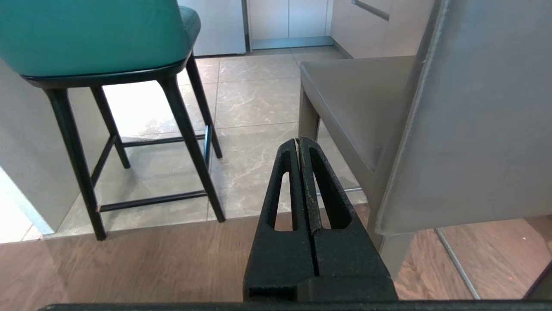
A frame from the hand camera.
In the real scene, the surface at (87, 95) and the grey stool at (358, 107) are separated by 1234 mm, point to point.
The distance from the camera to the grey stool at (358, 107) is 409 mm.
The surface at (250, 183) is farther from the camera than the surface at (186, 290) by 336 mm.
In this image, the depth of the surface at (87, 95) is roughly 1195 mm.
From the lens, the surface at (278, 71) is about 2009 mm away.
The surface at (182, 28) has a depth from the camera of 626 mm.
